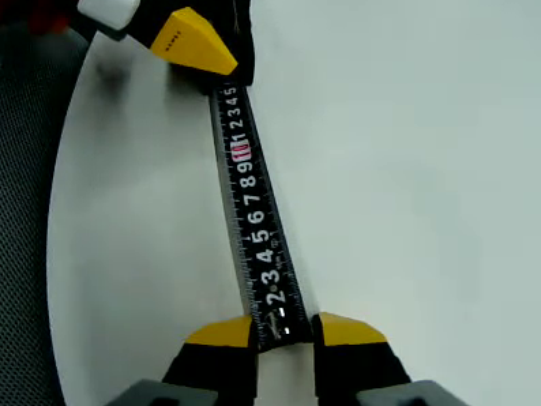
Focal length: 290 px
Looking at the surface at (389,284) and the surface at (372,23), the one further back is the surface at (372,23).
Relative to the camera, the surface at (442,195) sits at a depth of 5.9 inches.
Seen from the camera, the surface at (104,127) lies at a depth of 7.4 inches.
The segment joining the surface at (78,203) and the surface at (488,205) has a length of 10.6 inches.
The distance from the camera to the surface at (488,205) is 5.7 inches.
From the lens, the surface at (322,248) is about 5.7 inches away.
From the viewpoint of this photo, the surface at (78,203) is 6.5 inches away.
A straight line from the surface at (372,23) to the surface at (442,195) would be 6.9 inches long.
